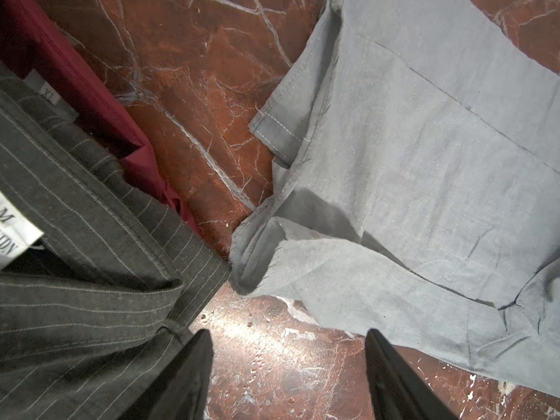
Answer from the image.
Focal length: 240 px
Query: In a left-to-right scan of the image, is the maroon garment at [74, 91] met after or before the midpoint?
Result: Before
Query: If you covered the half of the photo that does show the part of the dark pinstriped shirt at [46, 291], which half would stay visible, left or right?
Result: Right
